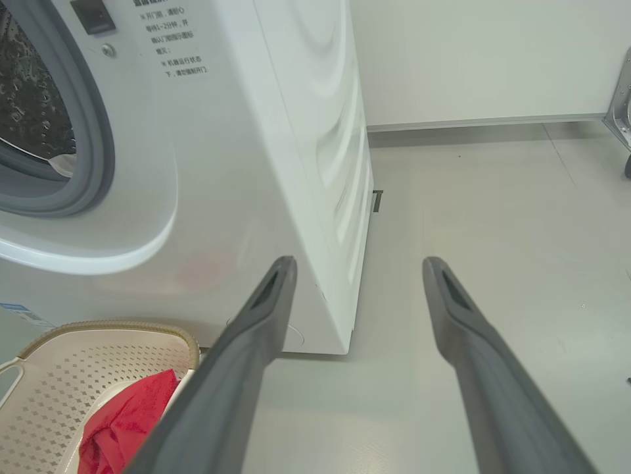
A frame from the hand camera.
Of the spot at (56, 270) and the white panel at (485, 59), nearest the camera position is the spot at (56, 270).
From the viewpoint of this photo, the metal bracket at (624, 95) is 28.2 inches away.
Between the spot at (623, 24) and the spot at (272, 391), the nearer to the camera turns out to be the spot at (272, 391).
